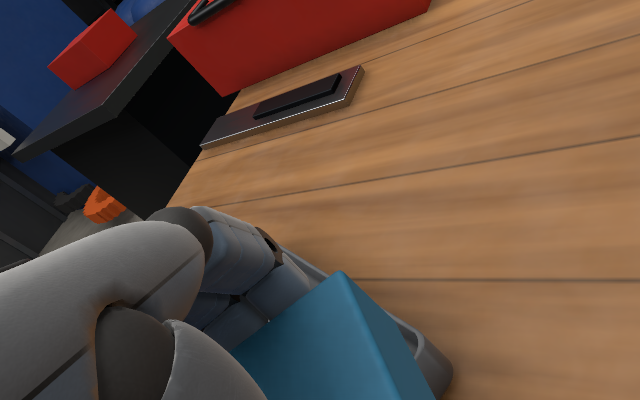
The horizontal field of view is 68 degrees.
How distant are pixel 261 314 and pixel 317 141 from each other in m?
0.376

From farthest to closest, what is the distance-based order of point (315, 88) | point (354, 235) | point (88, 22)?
1. point (88, 22)
2. point (315, 88)
3. point (354, 235)

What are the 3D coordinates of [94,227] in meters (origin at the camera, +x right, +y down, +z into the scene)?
(-1.712, 0.209, 3.621)

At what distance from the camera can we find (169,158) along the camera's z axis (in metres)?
1.579

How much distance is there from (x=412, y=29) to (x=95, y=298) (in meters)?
0.550

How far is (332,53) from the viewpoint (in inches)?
25.80

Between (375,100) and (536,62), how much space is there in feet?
0.543

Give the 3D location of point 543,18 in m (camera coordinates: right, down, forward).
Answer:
(0.196, -0.159, 0.418)

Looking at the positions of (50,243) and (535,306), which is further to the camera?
(50,243)

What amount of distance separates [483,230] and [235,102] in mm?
548

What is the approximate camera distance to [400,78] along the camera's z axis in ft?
1.644

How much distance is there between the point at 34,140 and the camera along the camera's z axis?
168.2cm

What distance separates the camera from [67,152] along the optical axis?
5.996ft

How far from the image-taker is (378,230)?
1.223 feet

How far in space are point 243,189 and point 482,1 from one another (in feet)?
1.083

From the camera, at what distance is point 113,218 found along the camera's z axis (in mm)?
3489

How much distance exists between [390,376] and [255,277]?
5.1 cm

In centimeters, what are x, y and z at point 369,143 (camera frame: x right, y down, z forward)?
(4.8, -5.4, 45.8)

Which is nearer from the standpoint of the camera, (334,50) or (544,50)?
(544,50)

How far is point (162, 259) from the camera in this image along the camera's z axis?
8.9 centimetres

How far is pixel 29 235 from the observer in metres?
4.029

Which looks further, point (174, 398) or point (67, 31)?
point (67, 31)

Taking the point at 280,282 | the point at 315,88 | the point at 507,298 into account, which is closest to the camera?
the point at 280,282
